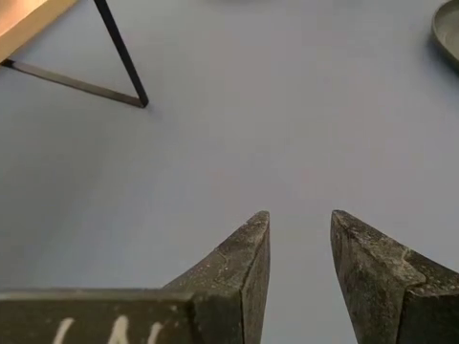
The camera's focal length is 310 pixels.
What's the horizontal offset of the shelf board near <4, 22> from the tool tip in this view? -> Best guess: 7.0 inches to the left.
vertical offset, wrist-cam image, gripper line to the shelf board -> That's 3.1 inches up, gripper frame.
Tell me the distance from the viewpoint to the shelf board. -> 7.5 inches.
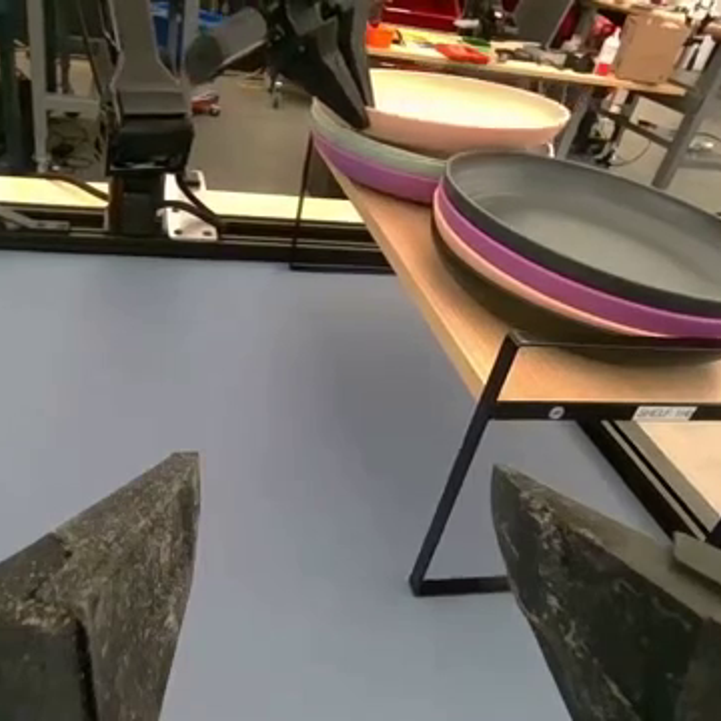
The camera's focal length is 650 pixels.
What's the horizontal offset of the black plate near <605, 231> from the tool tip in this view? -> Best guess: 7.9 inches to the right.
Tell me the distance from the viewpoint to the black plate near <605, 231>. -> 16.2 inches.
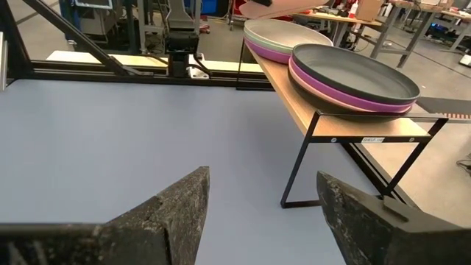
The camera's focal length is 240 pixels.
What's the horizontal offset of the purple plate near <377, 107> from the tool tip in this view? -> Best guess: 6.5 inches to the right.
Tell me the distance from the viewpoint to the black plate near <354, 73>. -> 16.1 inches.
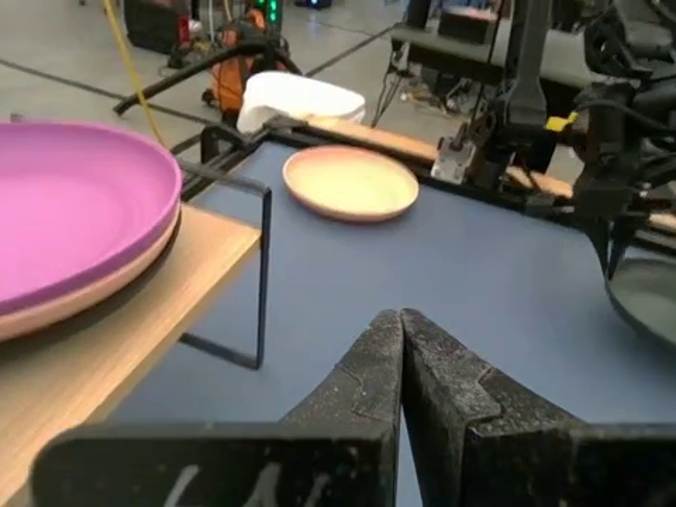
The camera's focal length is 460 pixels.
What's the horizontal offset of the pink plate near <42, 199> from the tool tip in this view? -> Best guess: 7.8 inches to the left.
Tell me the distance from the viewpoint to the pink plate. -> 10.5 inches.
